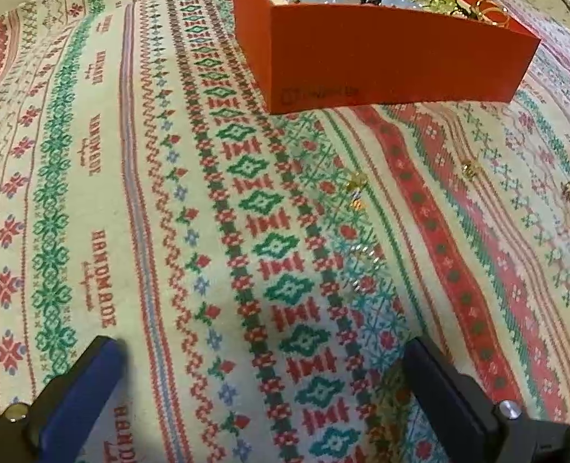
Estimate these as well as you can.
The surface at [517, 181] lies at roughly 15 centimetres from the camera.
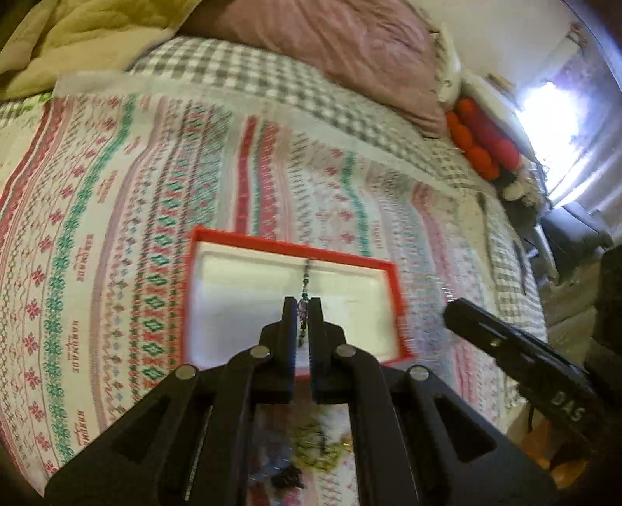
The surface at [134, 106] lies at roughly 19 centimetres from the camera.
